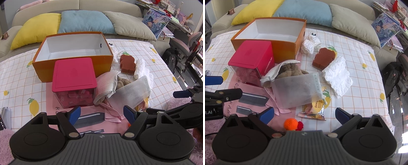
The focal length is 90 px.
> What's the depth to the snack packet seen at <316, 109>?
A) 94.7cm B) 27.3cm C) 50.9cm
B
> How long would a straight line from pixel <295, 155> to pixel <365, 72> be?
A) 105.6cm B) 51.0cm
B
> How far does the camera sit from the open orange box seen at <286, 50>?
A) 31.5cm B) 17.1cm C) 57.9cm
A
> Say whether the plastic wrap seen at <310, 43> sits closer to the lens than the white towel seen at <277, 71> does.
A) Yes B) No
B
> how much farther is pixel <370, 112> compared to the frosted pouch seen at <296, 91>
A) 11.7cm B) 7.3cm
B
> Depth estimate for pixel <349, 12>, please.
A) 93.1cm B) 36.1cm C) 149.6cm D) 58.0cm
D
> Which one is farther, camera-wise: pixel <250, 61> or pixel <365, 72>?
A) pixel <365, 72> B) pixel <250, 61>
A
